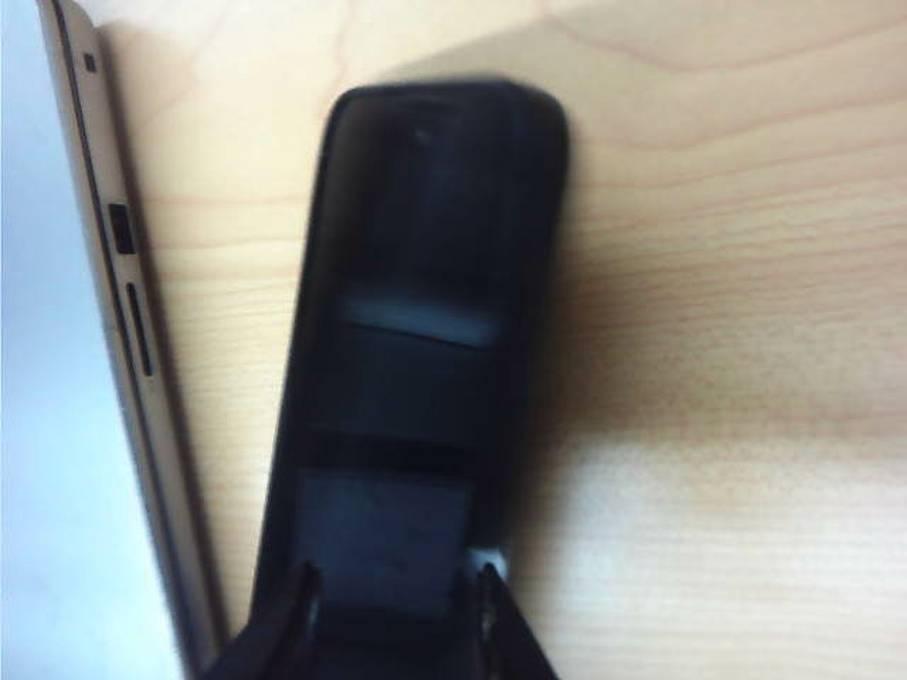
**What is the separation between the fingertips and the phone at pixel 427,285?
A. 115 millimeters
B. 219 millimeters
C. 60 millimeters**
C

